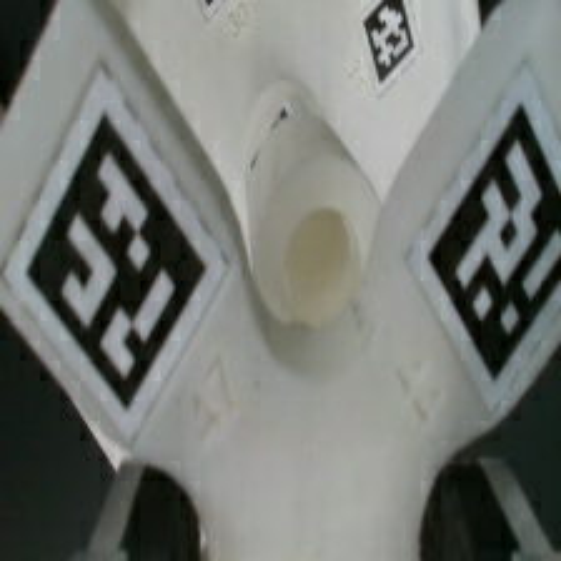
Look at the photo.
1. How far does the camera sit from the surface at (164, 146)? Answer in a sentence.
In this image, the depth of the surface at (164, 146) is roughly 5.8 cm.
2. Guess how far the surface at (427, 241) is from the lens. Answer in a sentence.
Judging by eye, the surface at (427, 241) is 6.4 cm from the camera.
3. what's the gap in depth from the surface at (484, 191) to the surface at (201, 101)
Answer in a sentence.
Along the optical axis, the surface at (201, 101) is offset behind the surface at (484, 191) by 13.5 cm.
